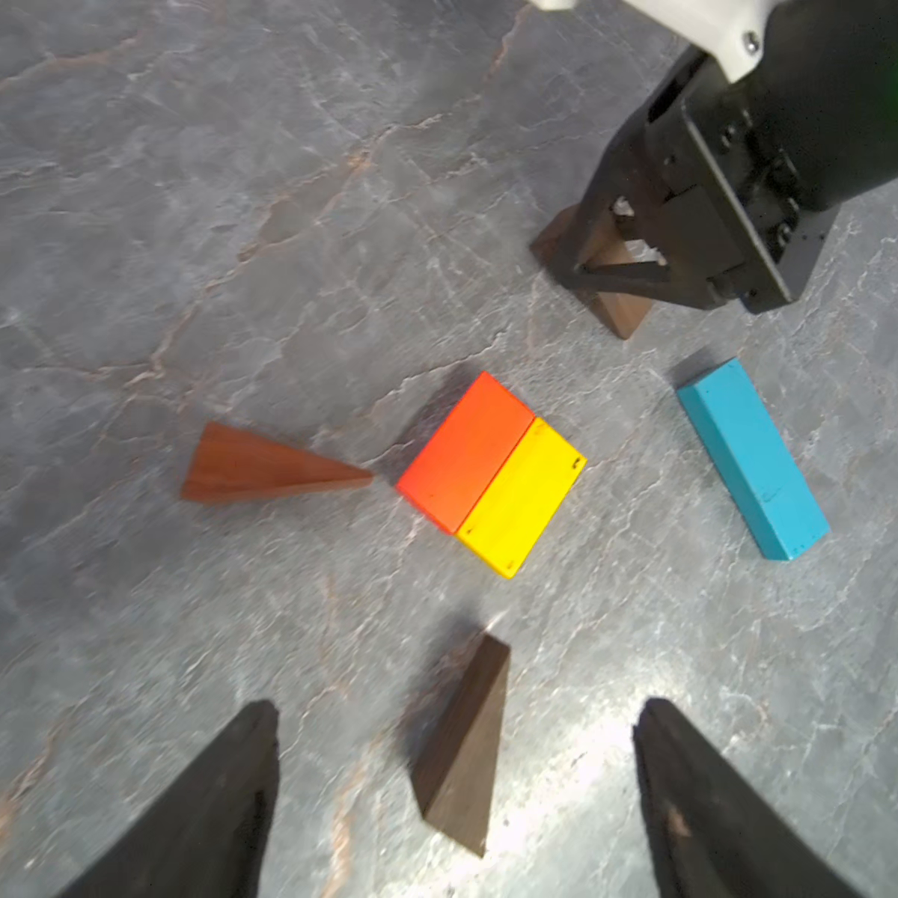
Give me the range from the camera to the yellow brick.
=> The camera is 8.0 inches from the yellow brick.
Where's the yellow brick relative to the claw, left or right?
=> Should be right.
